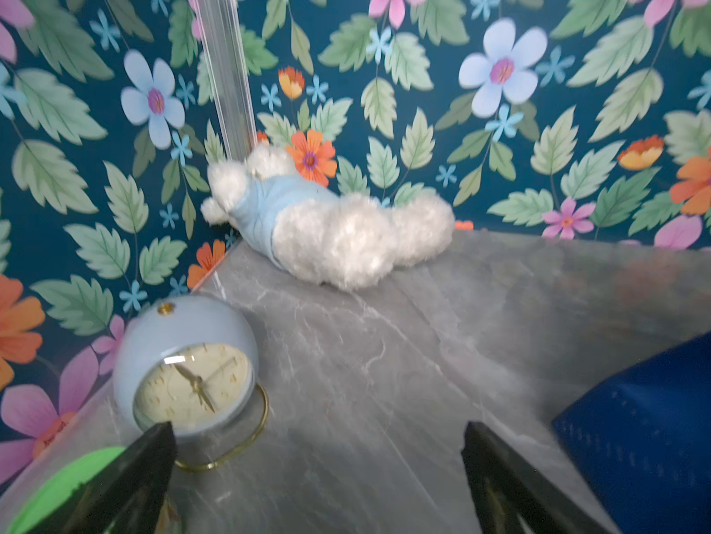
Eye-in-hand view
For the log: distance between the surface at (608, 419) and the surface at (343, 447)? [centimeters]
The distance is about 15.9 centimetres.

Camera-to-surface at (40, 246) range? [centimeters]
Looks like 21.5 centimetres.

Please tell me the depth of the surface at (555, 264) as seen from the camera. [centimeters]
The depth is 39.0 centimetres.

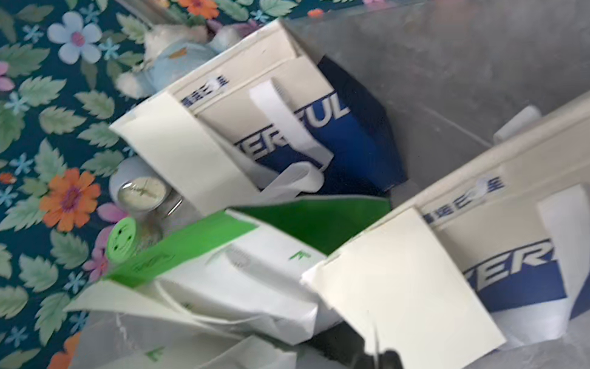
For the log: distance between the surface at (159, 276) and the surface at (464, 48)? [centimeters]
The distance is about 45.4 centimetres.

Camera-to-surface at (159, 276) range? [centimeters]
Looks like 36.4 centimetres.

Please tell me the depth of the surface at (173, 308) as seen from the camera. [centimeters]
The depth is 38.0 centimetres.

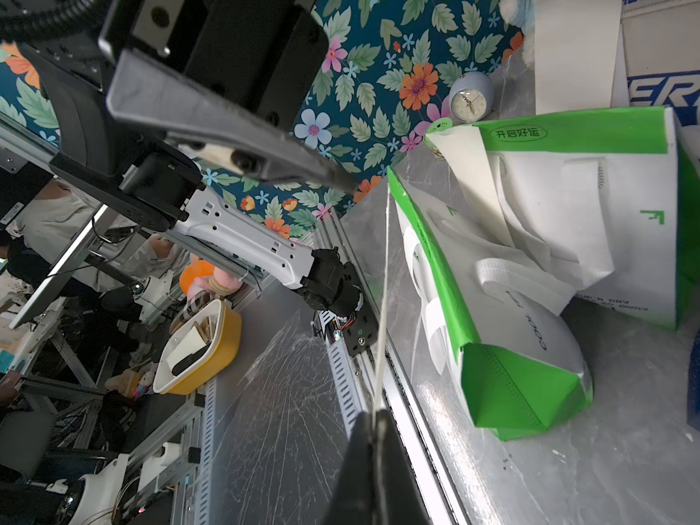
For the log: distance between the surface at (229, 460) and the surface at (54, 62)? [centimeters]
The distance is about 67.1 centimetres.

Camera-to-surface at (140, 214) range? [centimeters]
Looks like 39.1 centimetres.

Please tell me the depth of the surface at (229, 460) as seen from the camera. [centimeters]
The depth is 65.2 centimetres.

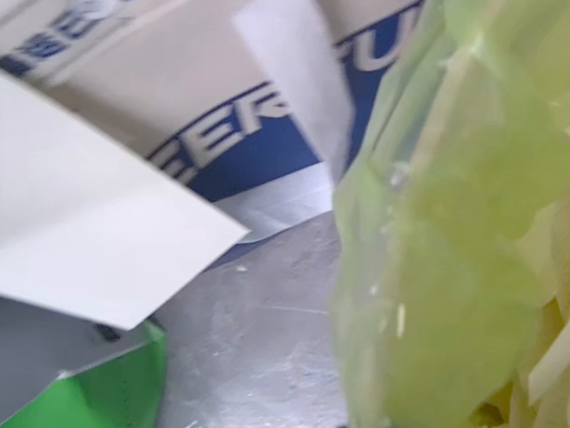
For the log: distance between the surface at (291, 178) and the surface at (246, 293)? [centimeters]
The distance is about 16.8 centimetres.

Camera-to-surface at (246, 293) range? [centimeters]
Looks like 41.0 centimetres.

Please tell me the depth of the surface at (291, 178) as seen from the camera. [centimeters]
The depth is 26.0 centimetres.

